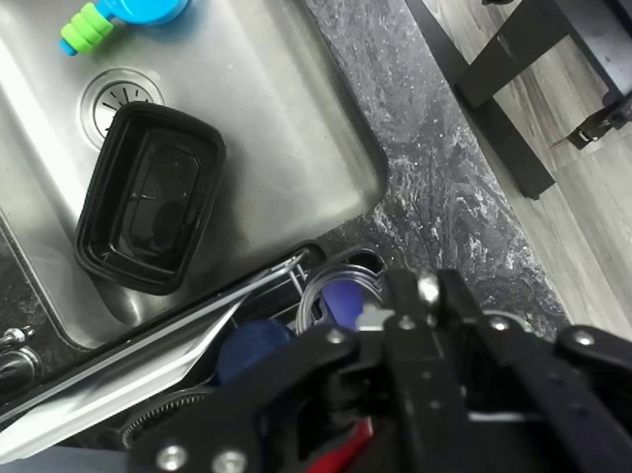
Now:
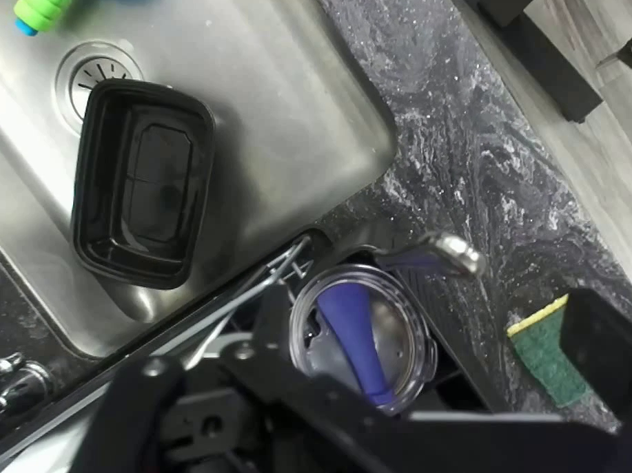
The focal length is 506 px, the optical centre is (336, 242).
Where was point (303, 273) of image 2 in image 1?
[305, 275]
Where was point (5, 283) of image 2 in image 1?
[14, 268]
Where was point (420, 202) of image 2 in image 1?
[402, 234]
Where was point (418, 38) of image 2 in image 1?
[413, 100]
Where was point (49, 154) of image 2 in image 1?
[65, 161]
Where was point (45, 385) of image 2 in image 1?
[33, 369]
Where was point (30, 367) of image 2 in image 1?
[22, 351]
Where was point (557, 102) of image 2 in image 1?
[516, 180]
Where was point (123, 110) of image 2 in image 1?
[143, 130]
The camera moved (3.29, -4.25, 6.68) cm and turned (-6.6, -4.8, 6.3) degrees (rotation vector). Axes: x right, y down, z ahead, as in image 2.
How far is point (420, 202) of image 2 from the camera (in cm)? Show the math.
Same point in image 1: (402, 234)
Lens distortion: small
With the camera's turn undone = (402, 234) rotated by (6.6, 4.8, -6.3) degrees = (442, 165)
Disparity in y = 165 − 202 = -37 px
Pixels from centre = 165 − 242 = -77 px
Depth = (focal length × move down − pixels from centre × move ahead) / disparity = (506 × (-4.25) − (-77) × 6.68) / (-37) = (-2150.5 − (-514.36)) / (-37) = -1636.14 / (-37) = 44.2 cm
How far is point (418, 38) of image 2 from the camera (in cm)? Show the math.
Same point in image 1: (413, 100)
Lens distortion: small
With the camera's turn undone = (413, 100) rotated by (6.6, 4.8, -6.3) degrees = (441, 21)
Disparity in x = 441 − 418 = 23 px
Pixels from centre = 441 − 336 = 105 px
Depth = (focal length × move right − pixels from centre × move ahead) / disparity = (506 × 3.29 − 105 × 6.68) / 23 = (1664.74 − 701.4) / 23 = 963.34 / 23 = 41.9 cm
